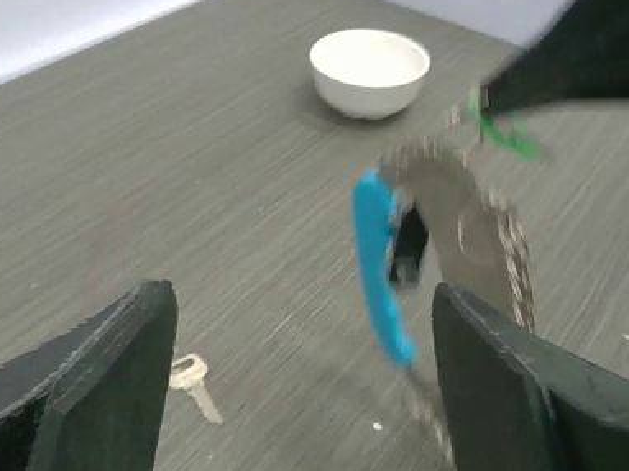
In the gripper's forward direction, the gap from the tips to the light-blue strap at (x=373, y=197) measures 108 millimeters.
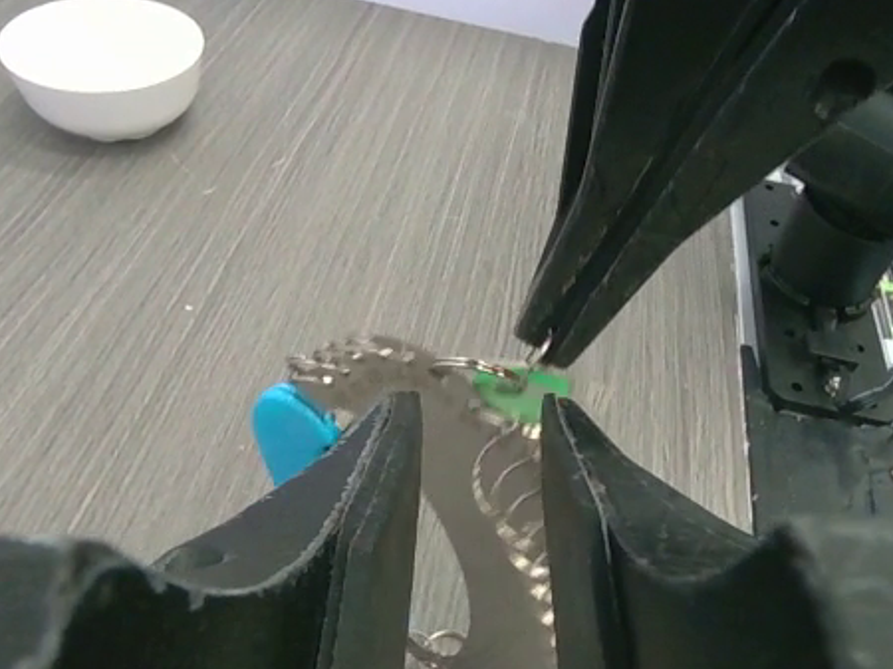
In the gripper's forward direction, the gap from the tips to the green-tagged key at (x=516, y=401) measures 14 millimeters.
